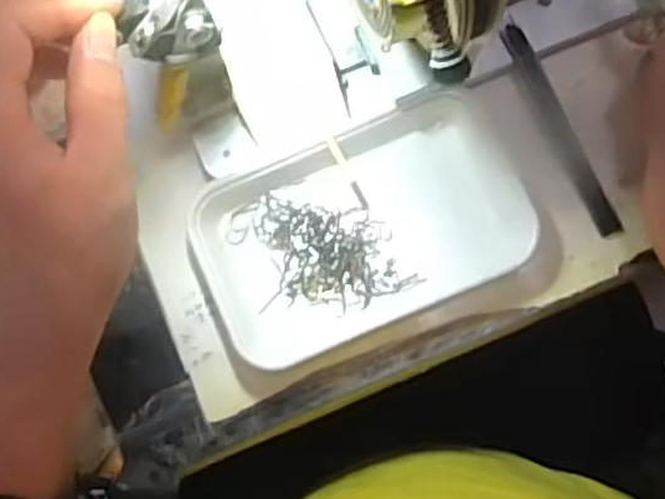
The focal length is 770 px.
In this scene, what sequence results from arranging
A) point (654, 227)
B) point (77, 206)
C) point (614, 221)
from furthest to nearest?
point (614, 221) → point (654, 227) → point (77, 206)

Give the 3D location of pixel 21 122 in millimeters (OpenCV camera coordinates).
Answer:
(-114, -47, 281)

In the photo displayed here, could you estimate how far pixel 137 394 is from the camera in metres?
0.428

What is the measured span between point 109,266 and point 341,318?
0.154 m

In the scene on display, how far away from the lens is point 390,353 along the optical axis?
0.428 meters

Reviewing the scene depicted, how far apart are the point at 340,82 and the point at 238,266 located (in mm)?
116

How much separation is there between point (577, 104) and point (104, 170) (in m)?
0.282

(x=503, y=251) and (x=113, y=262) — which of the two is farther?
(x=503, y=251)

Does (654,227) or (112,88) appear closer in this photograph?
(112,88)

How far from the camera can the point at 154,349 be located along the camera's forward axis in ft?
1.413

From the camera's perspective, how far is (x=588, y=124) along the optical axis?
17.62 inches

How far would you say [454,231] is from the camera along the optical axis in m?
0.429

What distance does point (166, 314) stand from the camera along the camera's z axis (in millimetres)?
430

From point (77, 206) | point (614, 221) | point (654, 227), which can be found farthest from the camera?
point (614, 221)

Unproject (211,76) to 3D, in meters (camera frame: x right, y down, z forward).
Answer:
(-0.065, -0.093, 0.416)

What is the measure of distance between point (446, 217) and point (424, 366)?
3.29 inches

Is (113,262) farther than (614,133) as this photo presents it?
No

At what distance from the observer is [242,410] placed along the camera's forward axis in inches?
16.62

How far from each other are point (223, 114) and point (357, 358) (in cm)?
15.3

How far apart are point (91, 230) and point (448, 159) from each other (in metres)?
0.216

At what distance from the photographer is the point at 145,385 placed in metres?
0.429

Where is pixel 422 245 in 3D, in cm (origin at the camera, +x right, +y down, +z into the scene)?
(5.0, -0.2, 43.1)

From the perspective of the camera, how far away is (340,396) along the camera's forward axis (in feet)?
1.407
